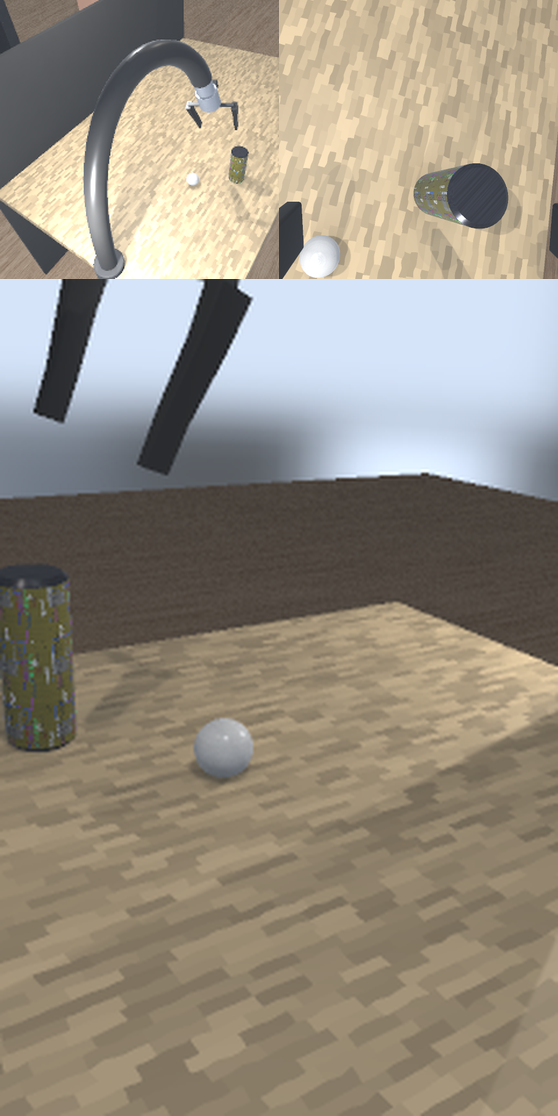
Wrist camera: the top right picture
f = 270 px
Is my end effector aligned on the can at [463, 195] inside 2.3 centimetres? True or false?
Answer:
False.
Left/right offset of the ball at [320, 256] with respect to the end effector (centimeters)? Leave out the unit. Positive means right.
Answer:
-9.2
